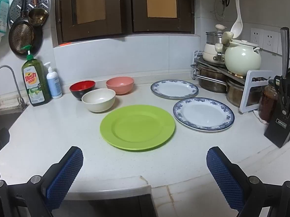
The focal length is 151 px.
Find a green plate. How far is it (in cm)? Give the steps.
Pixel: (138, 127)
Endpoints: (99, 128), (175, 128)
Size in the image = 175 - 99 = 76 px
Actual size: about 21.1 cm
Distance = focal length * actual size / size in the image = 151 * 21.1 / 76 = 41.9 cm
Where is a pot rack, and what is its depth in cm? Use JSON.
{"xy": [253, 92], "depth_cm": 45.1}
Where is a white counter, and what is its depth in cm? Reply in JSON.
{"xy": [49, 130], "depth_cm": 42.7}
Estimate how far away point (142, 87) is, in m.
0.71
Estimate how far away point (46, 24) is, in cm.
52.8
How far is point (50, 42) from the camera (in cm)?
57.4
